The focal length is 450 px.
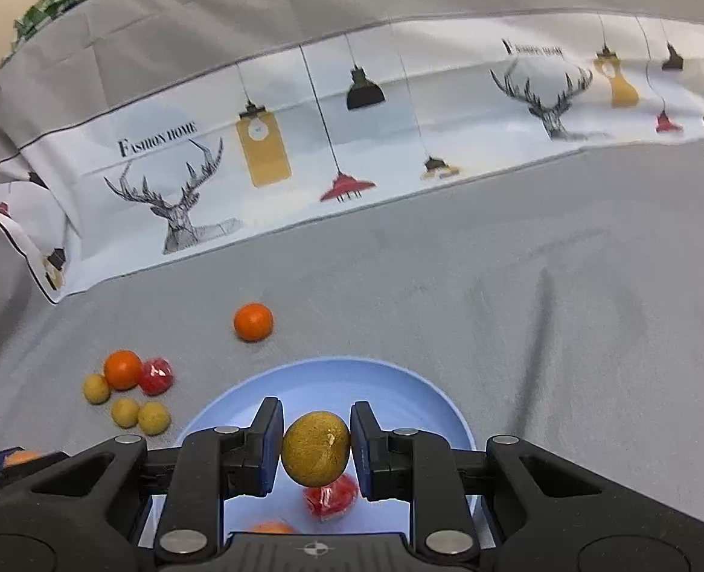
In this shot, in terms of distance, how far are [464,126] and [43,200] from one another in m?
0.671

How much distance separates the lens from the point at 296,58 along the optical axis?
60.8cm

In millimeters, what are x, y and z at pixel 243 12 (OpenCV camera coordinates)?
(-154, -415, 578)

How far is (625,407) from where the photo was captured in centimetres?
25.7

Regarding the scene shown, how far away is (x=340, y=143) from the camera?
661 mm

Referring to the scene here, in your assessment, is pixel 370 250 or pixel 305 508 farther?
pixel 370 250

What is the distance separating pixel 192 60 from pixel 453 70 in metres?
0.394

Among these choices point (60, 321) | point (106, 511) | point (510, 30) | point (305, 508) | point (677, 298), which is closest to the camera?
point (106, 511)

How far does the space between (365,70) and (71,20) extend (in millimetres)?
505

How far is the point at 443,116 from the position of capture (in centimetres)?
65.2

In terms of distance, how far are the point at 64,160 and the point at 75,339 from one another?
32.0 centimetres

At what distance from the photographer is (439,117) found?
0.654m

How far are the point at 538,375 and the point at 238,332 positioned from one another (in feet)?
0.866

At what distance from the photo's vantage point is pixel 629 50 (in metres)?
0.617

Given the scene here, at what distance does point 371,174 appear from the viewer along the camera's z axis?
654 mm

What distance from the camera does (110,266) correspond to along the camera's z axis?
0.609 meters

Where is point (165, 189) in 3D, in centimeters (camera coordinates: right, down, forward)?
(-28.8, -15.2, 65.1)

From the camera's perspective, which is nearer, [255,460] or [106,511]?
[106,511]

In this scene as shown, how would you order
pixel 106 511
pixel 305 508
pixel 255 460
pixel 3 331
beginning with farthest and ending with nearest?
1. pixel 3 331
2. pixel 305 508
3. pixel 255 460
4. pixel 106 511

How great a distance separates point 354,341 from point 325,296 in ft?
0.260

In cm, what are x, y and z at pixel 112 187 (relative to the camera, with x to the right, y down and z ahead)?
(-36.8, -15.8, 62.2)

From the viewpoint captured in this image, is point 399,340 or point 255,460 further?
point 399,340

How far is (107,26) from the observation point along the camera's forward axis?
0.562m
